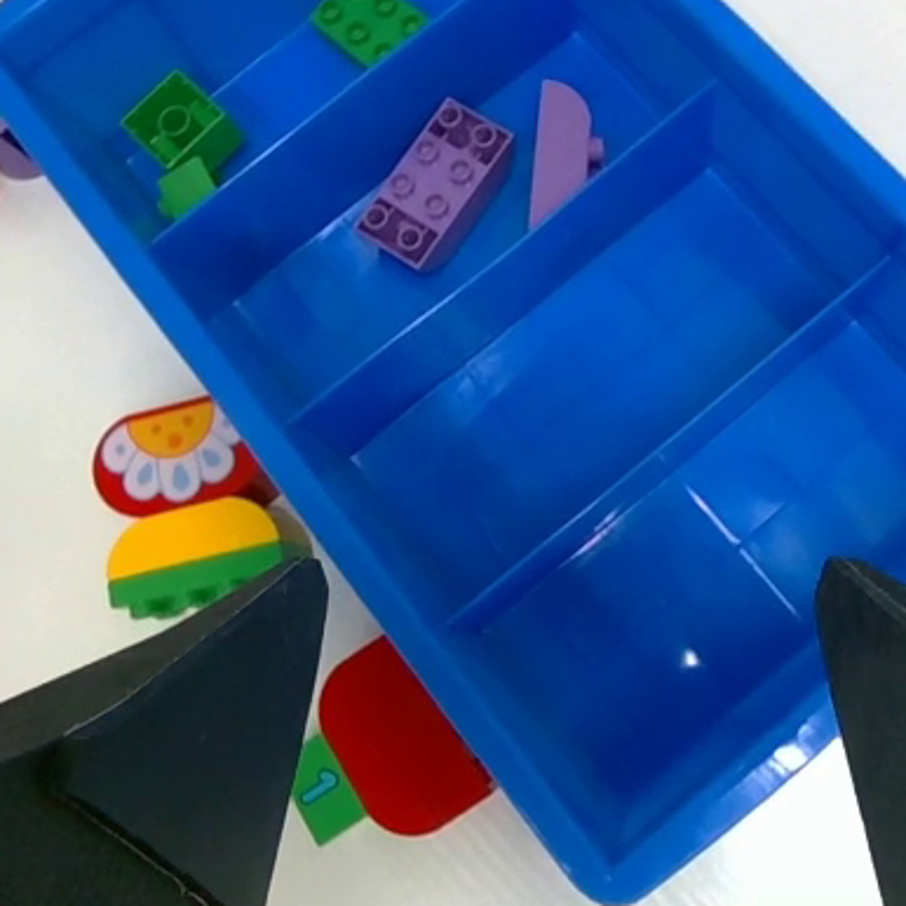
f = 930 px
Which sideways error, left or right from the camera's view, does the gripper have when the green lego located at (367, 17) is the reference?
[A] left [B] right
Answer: B
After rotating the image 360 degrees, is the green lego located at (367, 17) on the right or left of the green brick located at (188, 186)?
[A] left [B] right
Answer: B
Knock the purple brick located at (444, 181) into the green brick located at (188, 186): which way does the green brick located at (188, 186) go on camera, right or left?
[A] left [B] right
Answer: A
